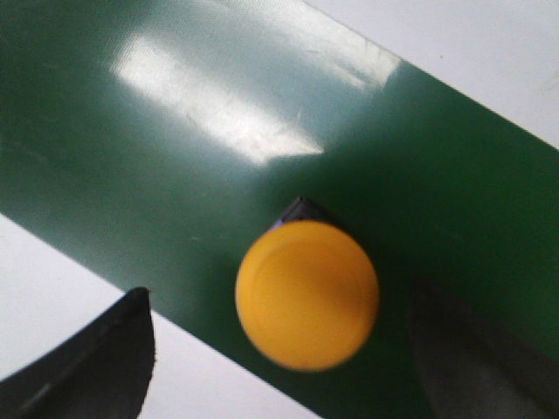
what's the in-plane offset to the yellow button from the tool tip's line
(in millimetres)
6mm right, 12mm up
